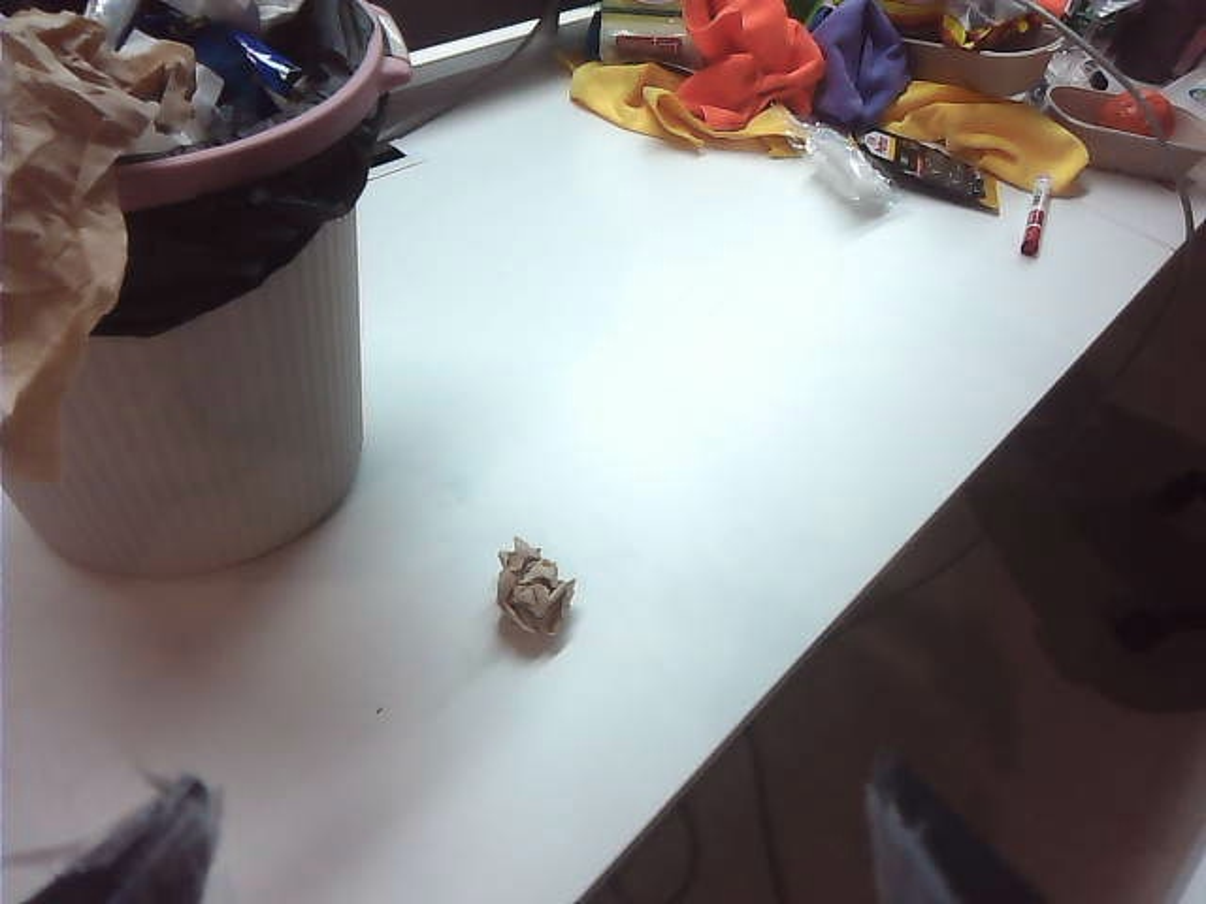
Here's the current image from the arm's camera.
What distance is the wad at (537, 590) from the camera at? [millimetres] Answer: 469
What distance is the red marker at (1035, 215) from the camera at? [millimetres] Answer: 852
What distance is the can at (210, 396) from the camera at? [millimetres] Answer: 378
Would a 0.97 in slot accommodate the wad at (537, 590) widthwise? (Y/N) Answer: N
